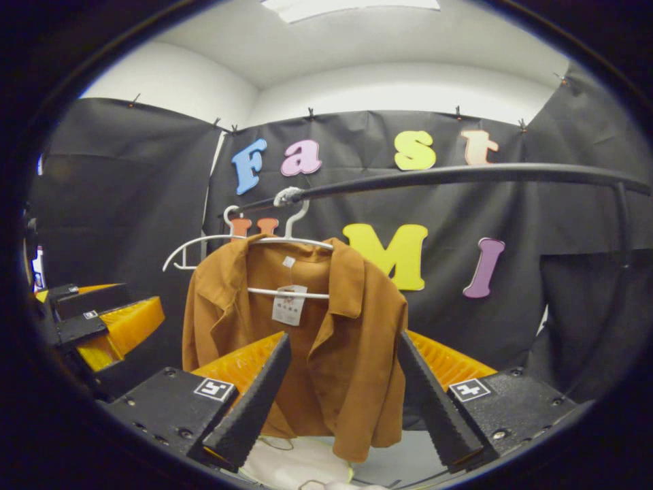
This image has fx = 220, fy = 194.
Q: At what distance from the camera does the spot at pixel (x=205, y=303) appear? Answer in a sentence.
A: Its depth is about 31.7 cm.
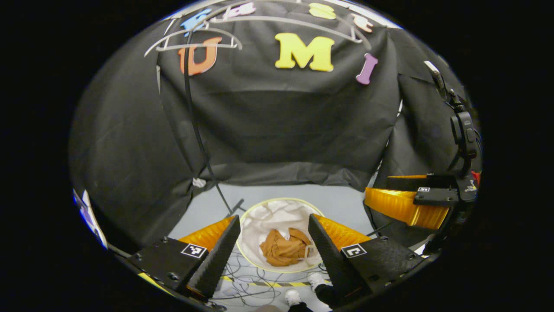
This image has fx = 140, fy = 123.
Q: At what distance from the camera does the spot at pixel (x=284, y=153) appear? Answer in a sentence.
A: Its depth is about 96.2 cm.
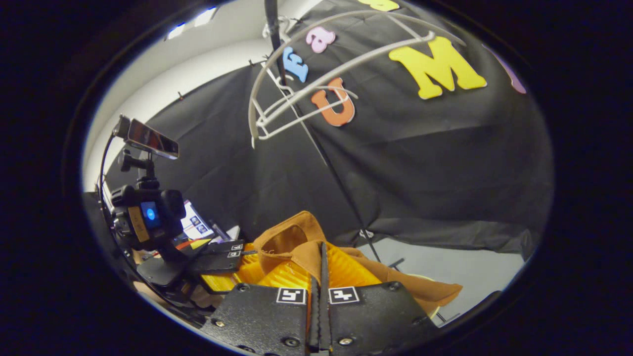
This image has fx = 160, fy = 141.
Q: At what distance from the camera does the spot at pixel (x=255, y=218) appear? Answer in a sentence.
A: Its depth is about 115.6 cm.
